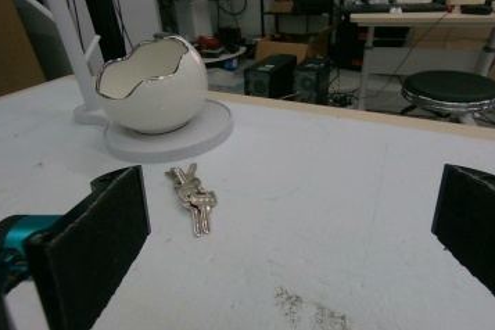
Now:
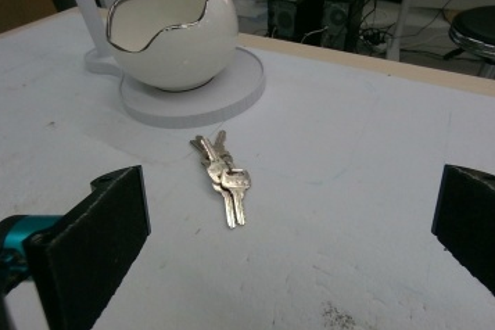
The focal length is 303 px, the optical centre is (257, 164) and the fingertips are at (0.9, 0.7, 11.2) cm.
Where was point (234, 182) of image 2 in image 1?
[202, 200]
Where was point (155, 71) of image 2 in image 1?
[136, 115]
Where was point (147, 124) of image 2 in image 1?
[127, 160]
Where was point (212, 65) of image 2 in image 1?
[186, 111]
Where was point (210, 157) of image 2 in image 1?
[181, 181]
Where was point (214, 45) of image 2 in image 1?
[186, 93]
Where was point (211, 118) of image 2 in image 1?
[184, 154]
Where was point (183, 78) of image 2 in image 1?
[161, 121]
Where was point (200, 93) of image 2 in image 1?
[175, 134]
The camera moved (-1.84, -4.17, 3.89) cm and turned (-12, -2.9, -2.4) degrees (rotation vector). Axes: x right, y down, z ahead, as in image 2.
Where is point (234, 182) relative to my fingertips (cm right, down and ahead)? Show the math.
In image 1: (202, 200)
Lens distortion: small
Without the rotation = (202, 200) rotated by (12, 2.9, 2.4) degrees = (218, 134)
Shift in y = 134 - 182 = -48 px
Pixels from centre = 134 - 164 = -30 px
Depth = (focal length × move down - pixels from centre × move ahead) / shift = (303 × (-4.17) - (-30) × 3.89) / (-48) = (-1263.51 - (-116.7)) / (-48) = -1146.81 / (-48) = 23.9 cm
Right of the camera = (x - centre x) × depth / focal length = (234 - 257) × 23.9 / 303 = -1.8 cm
Down from the camera = (y - centre y) × depth / focal length = (182 - 164) × 23.9 / 303 = 1.4 cm
Offset = (right, down, depth) - fingertips = (-1.8, 1.4, 23.9) - (0.9, 0.7, 11.2) = (-2.7, 0.7, 12.7) cm
Between the fingers? no
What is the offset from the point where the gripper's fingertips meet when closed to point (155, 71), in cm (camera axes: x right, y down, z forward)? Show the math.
In image 1: (136, 115)
Lens distortion: small
Without the rotation = (136, 115) rotated by (12, 2.9, 2.4) degrees = (150, 43)
Shift in y = 43 - 71 = -28 px
Pixels from centre = 43 - 164 = -121 px
Depth = (focal length × move down - pixels from centre × move ahead) / shift = (303 × (-4.17) - (-121) × 3.89) / (-28) = (-1263.51 - (-470.69)) / (-28) = -792.82 / (-28) = 28.3 cm
Right of the camera = (x - centre x) × depth / focal length = (155 - 257) × 28.3 / 303 = -9.5 cm
Down from the camera = (y - centre y) × depth / focal length = (71 - 164) × 28.3 / 303 = -8.7 cm
Offset = (right, down, depth) - fingertips = (-9.5, -8.7, 28.3) - (0.9, 0.7, 11.2) = (-10.4, -9.4, 17.1) cm
Between the fingers? no
